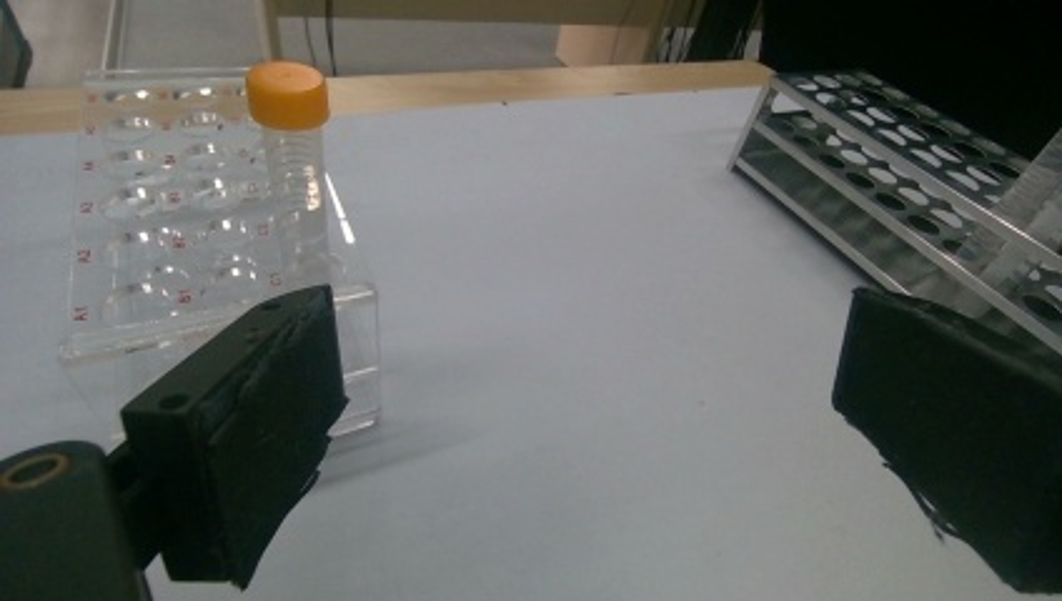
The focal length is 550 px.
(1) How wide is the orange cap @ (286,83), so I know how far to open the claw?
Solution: 0.8 in or so.
